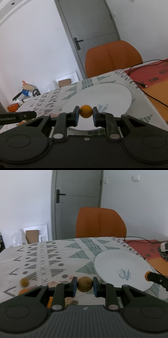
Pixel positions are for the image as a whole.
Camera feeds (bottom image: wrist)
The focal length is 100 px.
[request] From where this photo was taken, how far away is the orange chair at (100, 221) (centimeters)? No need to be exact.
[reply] Around 81 centimeters.
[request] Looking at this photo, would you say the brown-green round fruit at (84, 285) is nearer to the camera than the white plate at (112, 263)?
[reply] Yep
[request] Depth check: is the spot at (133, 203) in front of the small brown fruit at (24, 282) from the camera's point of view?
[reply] Nope
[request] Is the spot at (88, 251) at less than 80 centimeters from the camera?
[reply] Yep
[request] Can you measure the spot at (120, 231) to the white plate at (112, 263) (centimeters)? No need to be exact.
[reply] About 58 centimeters.
